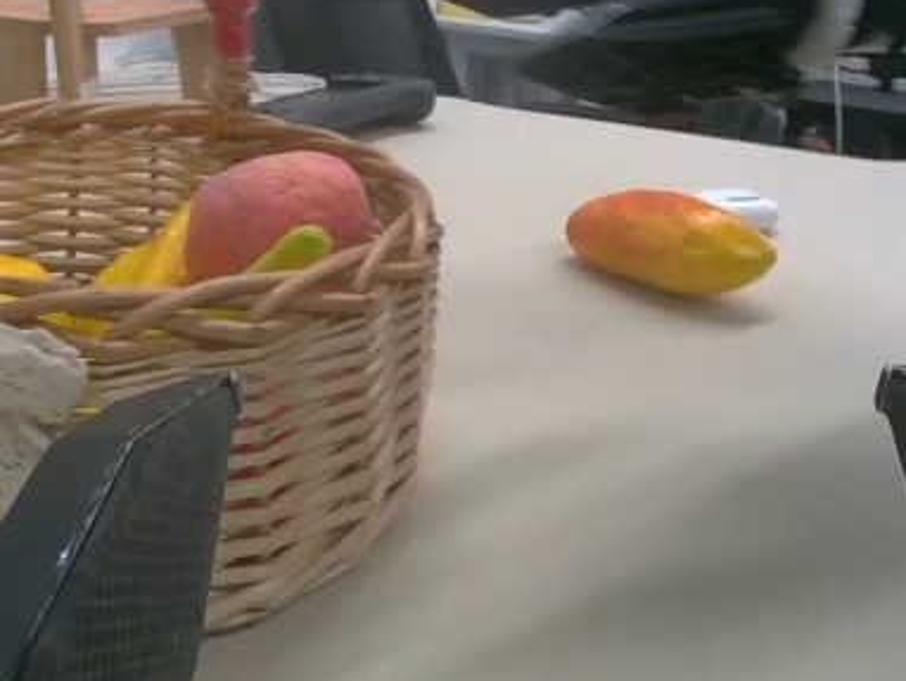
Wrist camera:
### Tell me if the mango @ (670, 240) would slide into a 0.072 meters opening without touching the sides. (Y/N)
Y.

### Please, the length of the mango @ (670, 240)?
0.109 meters, roughly.

### I'd like the distance from the camera to the mango @ (670, 240).
The mango @ (670, 240) sits about 0.485 meters away.

